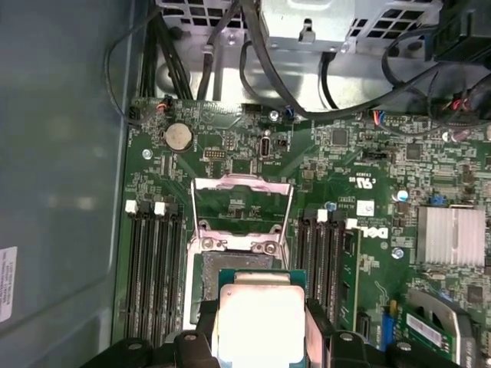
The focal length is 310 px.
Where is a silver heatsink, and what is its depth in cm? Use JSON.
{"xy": [450, 233], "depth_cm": 21.9}
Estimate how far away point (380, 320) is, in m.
0.227
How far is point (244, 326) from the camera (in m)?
0.148
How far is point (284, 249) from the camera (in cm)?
22.5
